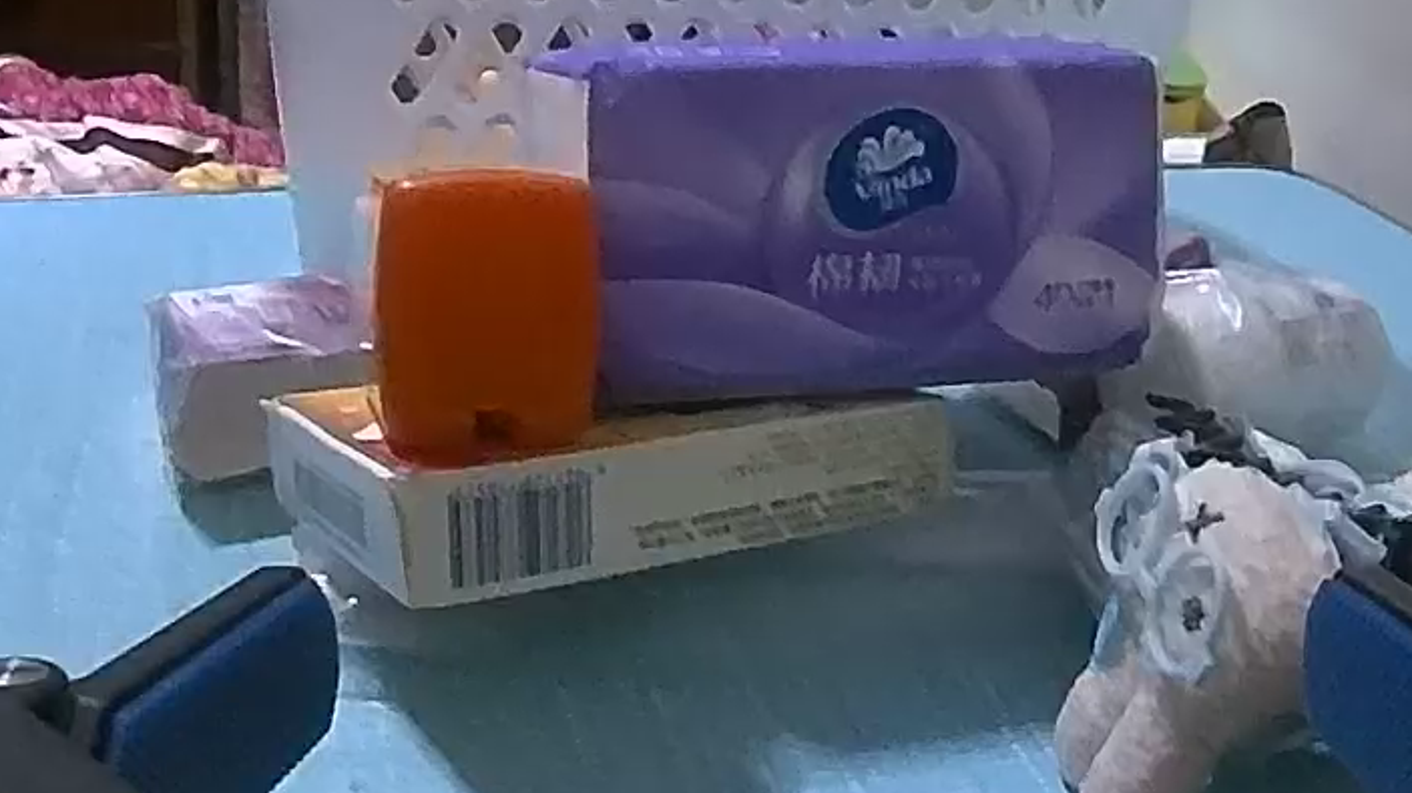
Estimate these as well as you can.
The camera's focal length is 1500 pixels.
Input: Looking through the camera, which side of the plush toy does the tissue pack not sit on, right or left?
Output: Right
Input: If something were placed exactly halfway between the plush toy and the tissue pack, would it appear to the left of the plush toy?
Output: Yes
